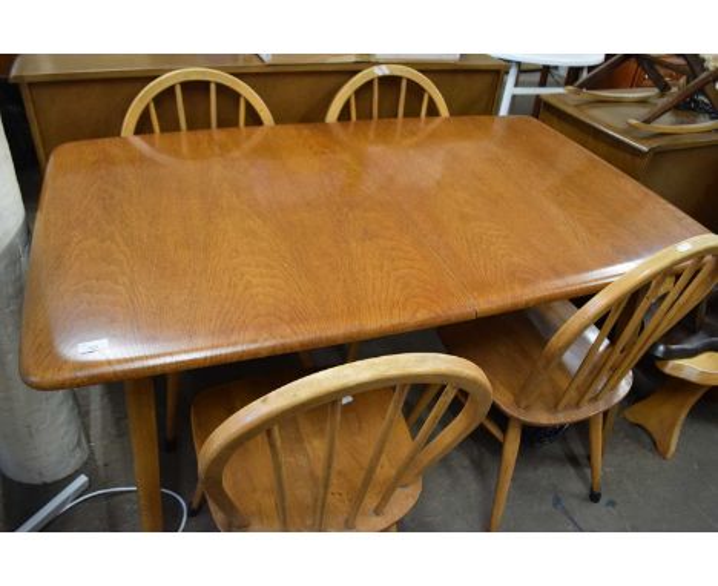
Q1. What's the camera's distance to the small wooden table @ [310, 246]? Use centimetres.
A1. 127.3 centimetres

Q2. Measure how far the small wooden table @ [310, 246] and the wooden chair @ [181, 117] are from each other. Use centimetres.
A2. 59.6 centimetres

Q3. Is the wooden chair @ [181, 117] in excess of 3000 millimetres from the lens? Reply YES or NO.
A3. NO

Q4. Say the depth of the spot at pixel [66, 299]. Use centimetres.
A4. 111.3 centimetres

